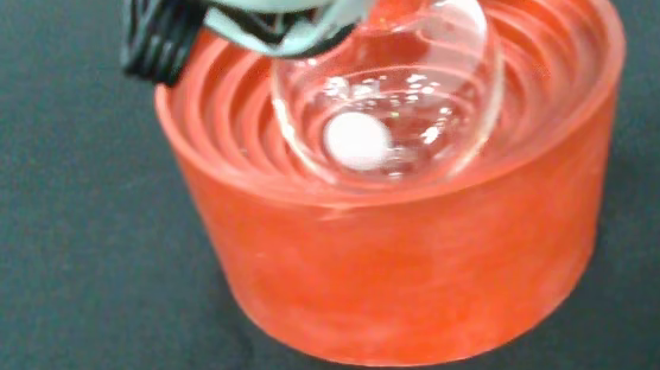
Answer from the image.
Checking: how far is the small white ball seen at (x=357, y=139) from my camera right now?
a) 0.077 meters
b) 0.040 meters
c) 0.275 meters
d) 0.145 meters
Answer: d)
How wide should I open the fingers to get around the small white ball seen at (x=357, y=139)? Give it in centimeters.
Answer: 1.3 centimeters.
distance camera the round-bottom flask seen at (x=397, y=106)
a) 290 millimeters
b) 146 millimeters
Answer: b)
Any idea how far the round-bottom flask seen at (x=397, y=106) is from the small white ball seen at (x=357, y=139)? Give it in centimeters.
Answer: 1.0 centimeters.
